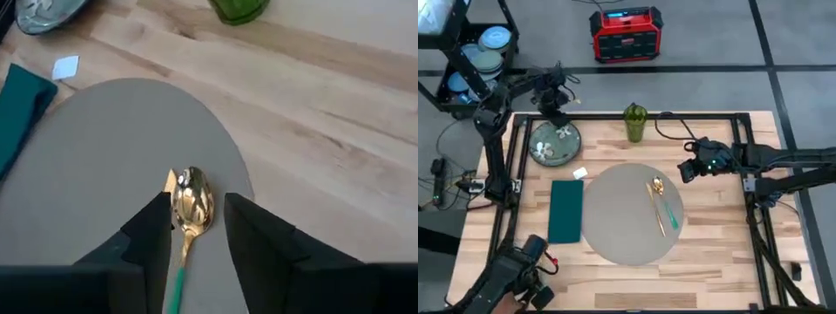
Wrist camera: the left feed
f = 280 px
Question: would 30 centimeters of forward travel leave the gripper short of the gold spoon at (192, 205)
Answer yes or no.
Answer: No

